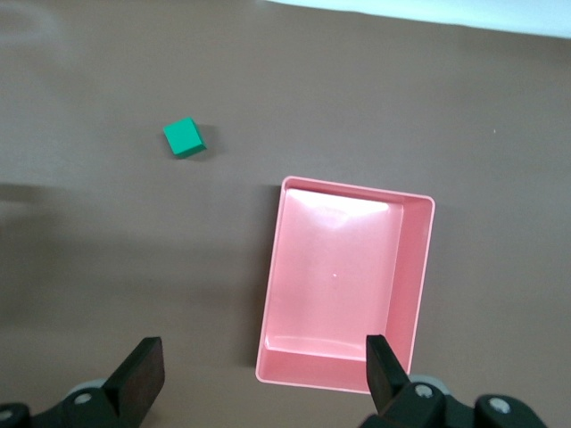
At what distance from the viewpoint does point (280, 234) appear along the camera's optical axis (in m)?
0.622

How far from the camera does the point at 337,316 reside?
0.630 m

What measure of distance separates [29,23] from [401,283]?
2.585ft

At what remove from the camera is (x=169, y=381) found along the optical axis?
0.621 m

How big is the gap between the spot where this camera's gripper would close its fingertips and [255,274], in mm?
464

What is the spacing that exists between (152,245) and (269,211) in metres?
0.218

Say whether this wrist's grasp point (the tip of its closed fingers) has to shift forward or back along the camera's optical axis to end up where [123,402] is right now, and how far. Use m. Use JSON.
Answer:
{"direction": "back", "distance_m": 0.049}

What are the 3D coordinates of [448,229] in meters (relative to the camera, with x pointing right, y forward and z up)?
(0.297, 0.635, -0.026)

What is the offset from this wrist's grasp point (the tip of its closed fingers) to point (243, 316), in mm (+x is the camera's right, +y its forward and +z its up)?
(-69, 460, -122)

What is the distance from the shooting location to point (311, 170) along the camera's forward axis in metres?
0.622

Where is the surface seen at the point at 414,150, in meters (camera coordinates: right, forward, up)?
(0.232, 0.628, 0.119)

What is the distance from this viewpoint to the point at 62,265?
1.993 feet

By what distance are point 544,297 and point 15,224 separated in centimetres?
97.6

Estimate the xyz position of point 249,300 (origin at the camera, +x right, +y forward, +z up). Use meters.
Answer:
(-0.069, 0.623, -0.153)

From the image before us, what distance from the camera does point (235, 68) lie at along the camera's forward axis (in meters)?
0.611

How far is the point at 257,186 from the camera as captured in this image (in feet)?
2.030

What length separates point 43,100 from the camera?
59.8cm

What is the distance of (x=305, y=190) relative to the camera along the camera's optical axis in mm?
614

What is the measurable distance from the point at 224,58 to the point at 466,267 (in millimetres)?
582

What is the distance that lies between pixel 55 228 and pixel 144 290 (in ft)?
0.625

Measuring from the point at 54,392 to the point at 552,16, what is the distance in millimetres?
1112

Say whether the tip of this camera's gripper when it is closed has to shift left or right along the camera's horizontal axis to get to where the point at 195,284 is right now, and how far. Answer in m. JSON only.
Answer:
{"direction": "left", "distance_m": 0.154}
